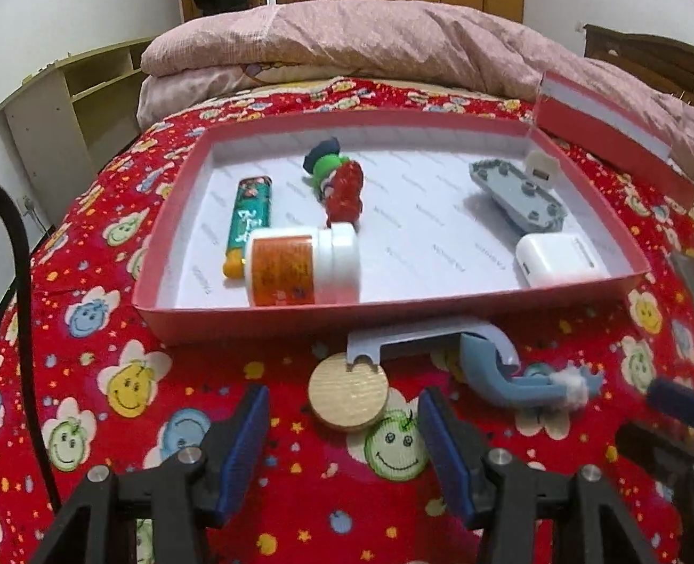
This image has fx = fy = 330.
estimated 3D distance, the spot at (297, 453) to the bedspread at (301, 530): 3.1 centimetres
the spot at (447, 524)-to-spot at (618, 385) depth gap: 3.2 centimetres
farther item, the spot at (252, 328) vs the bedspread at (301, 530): the spot at (252, 328)
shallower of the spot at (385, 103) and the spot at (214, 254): the spot at (214, 254)
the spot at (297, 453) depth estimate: 11.3 centimetres
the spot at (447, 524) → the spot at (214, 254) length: 17.5 centimetres
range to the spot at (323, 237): 12.4 centimetres
